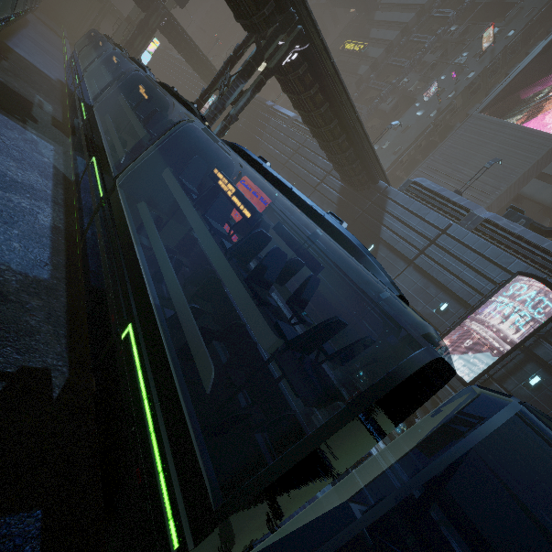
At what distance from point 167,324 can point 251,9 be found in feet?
50.8

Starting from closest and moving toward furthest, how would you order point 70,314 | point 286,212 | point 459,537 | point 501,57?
point 70,314
point 459,537
point 286,212
point 501,57

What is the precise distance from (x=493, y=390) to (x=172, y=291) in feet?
58.4

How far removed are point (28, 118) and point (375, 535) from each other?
22396mm

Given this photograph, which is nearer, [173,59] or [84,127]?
[84,127]

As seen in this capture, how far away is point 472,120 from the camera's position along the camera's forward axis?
33.3 m

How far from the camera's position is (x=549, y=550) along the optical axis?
12749 millimetres

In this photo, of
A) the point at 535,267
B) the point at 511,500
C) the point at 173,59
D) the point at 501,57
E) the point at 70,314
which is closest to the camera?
the point at 70,314

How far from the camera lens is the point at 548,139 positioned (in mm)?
28370

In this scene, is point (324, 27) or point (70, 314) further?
point (324, 27)

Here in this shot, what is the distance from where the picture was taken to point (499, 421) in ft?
7.23

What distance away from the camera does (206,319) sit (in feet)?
24.6

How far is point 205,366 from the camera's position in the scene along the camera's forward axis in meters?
3.97

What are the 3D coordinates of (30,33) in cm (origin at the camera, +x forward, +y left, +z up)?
(3728, 3147, 3103)

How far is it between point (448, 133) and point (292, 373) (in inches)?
1763

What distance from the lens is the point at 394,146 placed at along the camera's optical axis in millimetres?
39956

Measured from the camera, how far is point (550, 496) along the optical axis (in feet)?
43.1

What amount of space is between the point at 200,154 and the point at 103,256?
3.86 m

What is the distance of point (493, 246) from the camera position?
703 inches

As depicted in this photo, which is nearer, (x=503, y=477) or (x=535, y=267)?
(x=503, y=477)

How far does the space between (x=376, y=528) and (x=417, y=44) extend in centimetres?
5924

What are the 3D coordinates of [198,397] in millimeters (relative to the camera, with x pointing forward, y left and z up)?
(5066, 1361, -2121)

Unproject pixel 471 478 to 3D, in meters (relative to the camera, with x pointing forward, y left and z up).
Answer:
(14.91, -9.90, -10.26)
